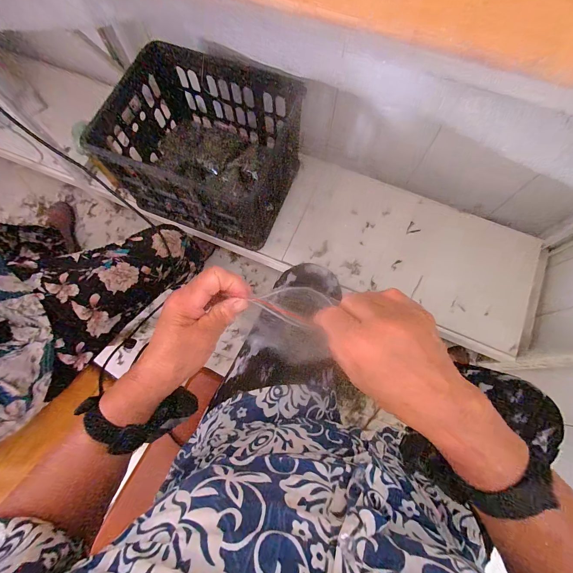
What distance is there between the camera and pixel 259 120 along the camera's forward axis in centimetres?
85.2

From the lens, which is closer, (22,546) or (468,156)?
(22,546)

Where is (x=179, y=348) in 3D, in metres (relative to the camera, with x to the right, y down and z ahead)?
(-0.091, 0.054, 0.238)

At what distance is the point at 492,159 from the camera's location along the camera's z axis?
0.83m

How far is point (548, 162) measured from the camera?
2.459 ft

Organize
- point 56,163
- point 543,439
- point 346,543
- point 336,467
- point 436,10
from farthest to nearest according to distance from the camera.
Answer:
point 56,163 → point 436,10 → point 543,439 → point 336,467 → point 346,543

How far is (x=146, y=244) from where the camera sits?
0.54m

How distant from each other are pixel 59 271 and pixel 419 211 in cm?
89.7

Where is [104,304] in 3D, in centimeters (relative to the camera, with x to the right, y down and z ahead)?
(-30.5, 3.3, 47.1)

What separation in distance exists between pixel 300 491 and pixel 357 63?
96.9 cm

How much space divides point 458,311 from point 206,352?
2.482ft

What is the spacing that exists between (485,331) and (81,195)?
144.6 cm

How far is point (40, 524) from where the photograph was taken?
21.1cm

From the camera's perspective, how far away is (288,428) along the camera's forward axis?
0.34 m

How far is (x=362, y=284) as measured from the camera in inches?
31.93

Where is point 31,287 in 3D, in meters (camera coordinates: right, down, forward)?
(-0.419, 0.003, 0.461)

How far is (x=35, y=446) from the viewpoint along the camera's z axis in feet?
1.68

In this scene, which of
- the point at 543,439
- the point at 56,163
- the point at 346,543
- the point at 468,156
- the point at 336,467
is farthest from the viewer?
the point at 56,163

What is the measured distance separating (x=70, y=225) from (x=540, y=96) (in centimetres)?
151.7

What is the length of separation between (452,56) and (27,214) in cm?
149.7

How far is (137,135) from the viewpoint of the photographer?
820mm

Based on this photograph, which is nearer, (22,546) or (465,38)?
(22,546)

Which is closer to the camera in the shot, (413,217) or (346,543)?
(346,543)
